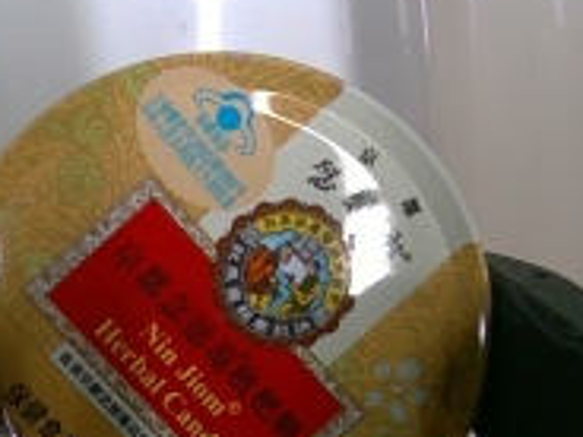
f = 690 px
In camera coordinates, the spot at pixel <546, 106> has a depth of 7.9 inches.
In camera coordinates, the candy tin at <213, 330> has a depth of 3.2 inches.
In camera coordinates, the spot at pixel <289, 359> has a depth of 3.2 inches.
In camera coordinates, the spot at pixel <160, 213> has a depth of 3.1 inches.
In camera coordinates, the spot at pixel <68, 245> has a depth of 3.0 inches.
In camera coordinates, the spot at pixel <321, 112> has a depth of 3.2 inches.
